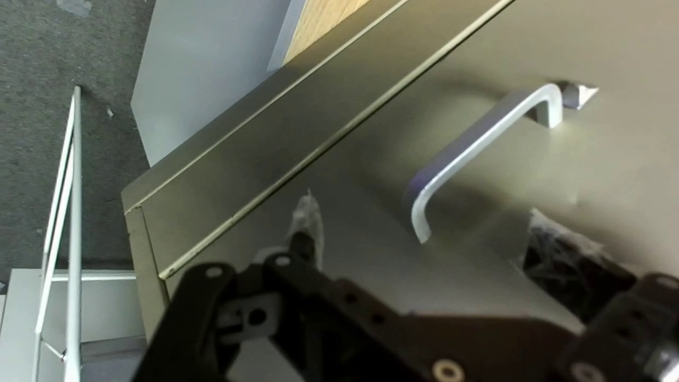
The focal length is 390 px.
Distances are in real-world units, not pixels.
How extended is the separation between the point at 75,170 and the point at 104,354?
1.230 ft

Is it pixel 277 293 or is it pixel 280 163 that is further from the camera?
pixel 280 163

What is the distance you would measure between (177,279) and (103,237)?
1.205 meters

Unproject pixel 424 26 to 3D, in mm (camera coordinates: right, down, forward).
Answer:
(63, -125, 297)

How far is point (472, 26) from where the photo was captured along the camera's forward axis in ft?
0.899

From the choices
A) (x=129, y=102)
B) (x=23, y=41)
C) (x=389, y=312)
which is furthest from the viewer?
(x=129, y=102)

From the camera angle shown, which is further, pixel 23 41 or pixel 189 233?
pixel 23 41

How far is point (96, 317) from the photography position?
1089 millimetres

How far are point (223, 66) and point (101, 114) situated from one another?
2.497 ft

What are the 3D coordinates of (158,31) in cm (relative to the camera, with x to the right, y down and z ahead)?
(-38.8, -33.7, 82.4)

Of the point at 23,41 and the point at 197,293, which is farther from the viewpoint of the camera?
the point at 23,41

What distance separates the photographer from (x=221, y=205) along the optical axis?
0.255 metres

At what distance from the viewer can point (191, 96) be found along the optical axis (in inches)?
22.32

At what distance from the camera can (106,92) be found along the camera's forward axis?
1.028 meters

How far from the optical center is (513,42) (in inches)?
9.75

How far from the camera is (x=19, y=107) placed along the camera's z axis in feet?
3.119

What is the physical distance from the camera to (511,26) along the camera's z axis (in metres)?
0.259

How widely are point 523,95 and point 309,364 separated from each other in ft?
0.469

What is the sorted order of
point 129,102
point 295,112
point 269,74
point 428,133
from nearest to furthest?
1. point 428,133
2. point 295,112
3. point 269,74
4. point 129,102

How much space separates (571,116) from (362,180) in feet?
0.366

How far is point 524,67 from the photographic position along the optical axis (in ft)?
0.755

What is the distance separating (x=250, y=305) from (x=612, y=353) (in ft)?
0.284

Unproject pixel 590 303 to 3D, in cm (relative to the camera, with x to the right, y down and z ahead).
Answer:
(5.8, 2.7, 9.1)
